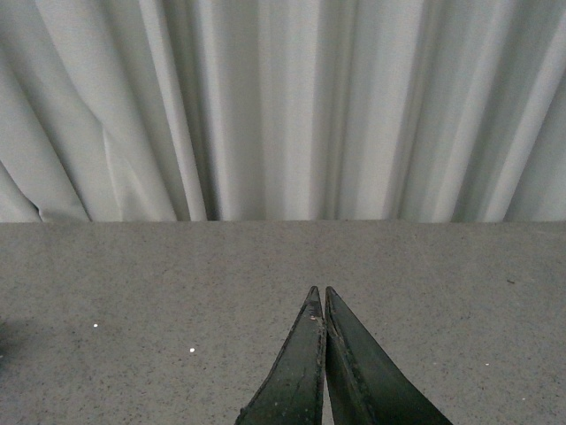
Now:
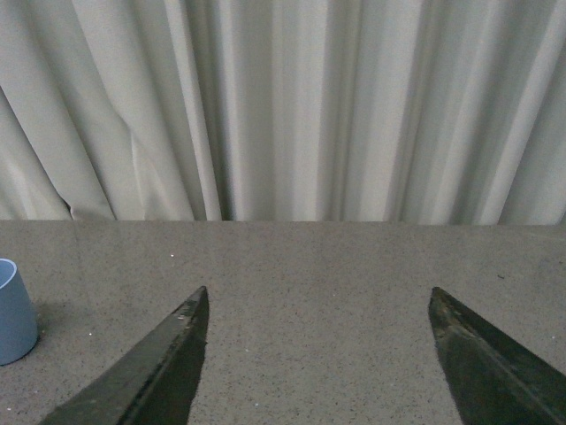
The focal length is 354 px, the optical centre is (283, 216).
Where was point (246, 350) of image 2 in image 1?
[232, 374]
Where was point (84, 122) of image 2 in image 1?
[49, 115]
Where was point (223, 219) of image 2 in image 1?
[208, 219]
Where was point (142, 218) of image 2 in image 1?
[120, 219]
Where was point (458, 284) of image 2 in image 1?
[465, 291]
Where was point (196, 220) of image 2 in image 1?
[179, 220]
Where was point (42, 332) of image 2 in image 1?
[0, 357]
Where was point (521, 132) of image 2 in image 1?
[531, 122]
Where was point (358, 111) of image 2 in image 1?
[354, 100]
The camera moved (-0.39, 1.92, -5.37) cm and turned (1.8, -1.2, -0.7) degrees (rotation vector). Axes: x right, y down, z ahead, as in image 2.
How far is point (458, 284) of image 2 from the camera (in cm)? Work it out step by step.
Same point in image 1: (465, 291)
Lens distortion: small
Corrected for the turn = (465, 291) rotated by (-1.8, 1.2, 0.7) degrees = (475, 306)
Disparity in y = 306 - 284 = 22 px
Pixels from centre = 306 - 216 = 90 px
Depth = (focal length * move down - pixels from centre * move ahead) / disparity = (354 * 1.92 - 90 * (-5.37)) / 22 = (679.68 - (-483.3)) / 22 = 1162.98 / 22 = 52.9 cm
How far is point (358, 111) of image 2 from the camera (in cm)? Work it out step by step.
Same point in image 1: (354, 100)
Lens distortion: small
Corrected for the turn = (354, 100) rotated by (-1.8, 1.2, 0.7) degrees = (362, 113)
Disparity in x = 362 - 358 = 4 px, too small to triangulate
Depth ≈ 62.4 cm
